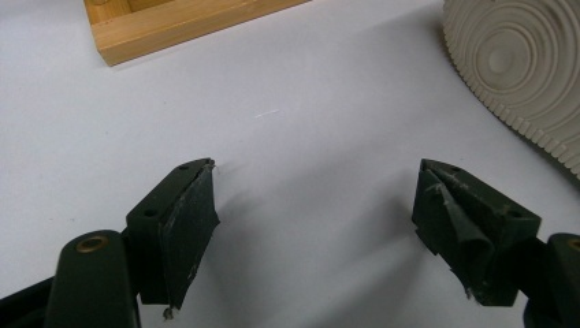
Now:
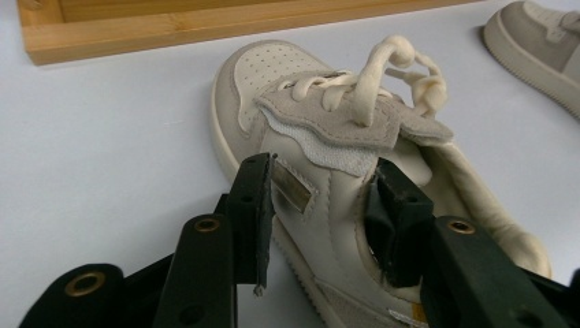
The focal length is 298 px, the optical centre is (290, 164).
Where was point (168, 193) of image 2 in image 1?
[279, 207]
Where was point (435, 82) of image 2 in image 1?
moved
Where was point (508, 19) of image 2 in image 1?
out of view
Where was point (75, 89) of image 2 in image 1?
[153, 87]
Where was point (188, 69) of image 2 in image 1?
[273, 44]
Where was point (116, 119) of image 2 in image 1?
[202, 117]
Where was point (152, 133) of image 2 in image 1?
[246, 130]
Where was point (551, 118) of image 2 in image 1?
out of view
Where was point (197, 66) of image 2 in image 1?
[284, 39]
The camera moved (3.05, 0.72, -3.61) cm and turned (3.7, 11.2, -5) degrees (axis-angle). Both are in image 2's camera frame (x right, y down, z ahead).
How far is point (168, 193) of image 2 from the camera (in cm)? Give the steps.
Match in image 1: (279, 207)
Lens distortion: small
Without the rotation = (279, 207) rotated by (-3.7, -11.2, 5) degrees = (214, 225)
Parallax in x = 214 − 168 = 46 px
Pixels from centre = 214 − 290 = -76 px
Depth = (focal length × move right − pixels from centre × move ahead) / parallax = (298 × 3.05 − (-76) × (-3.61)) / 46 = (908.9 − 274.36) / 46 = 634.54 / 46 = 13.8 cm
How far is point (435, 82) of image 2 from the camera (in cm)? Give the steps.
Match in image 1: it moved, so can't triangulate
Estimated depth ≈ 10.6 cm
